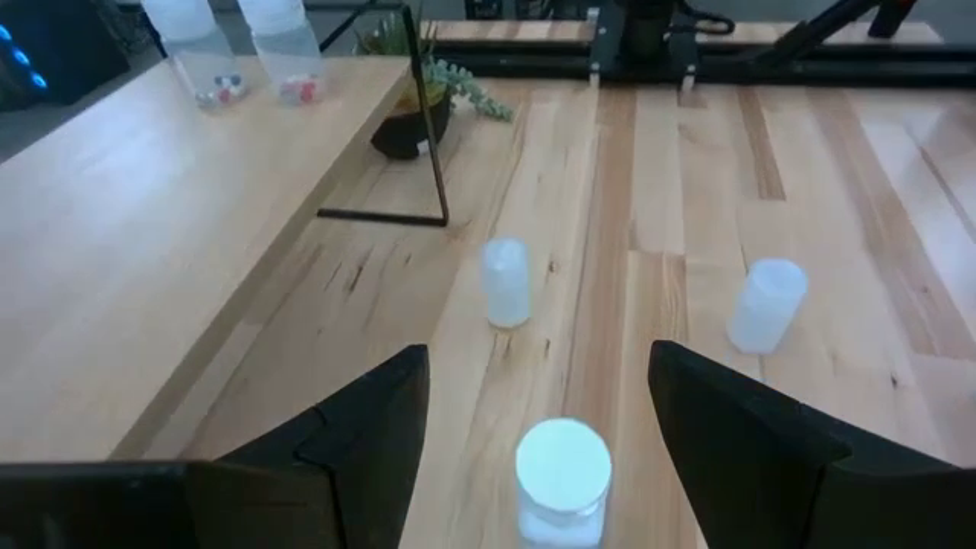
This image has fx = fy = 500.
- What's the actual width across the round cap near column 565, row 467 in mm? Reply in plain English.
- I'd estimate 38 mm.
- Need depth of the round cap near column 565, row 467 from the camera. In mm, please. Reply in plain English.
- Around 200 mm.
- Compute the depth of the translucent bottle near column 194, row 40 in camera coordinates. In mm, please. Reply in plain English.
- The depth is 284 mm.
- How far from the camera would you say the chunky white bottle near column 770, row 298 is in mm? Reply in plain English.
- It's roughly 292 mm from the lens.
